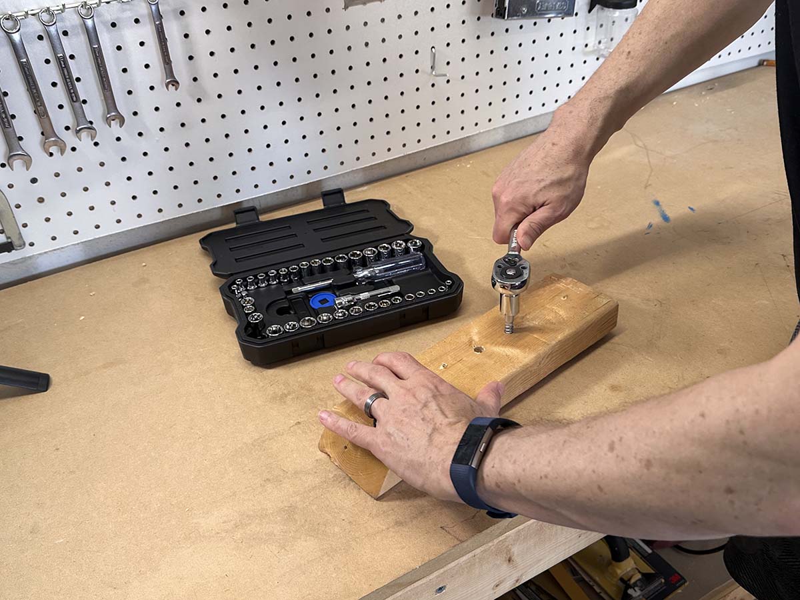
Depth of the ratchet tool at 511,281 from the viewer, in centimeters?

~101.5 centimeters

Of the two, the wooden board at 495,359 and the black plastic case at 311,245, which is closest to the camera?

the wooden board

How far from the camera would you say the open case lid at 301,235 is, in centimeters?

~122.0 centimeters

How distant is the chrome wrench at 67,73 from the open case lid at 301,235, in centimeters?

~30.0 centimeters

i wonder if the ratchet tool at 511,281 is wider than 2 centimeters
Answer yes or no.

yes

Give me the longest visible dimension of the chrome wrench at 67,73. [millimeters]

~142 millimeters

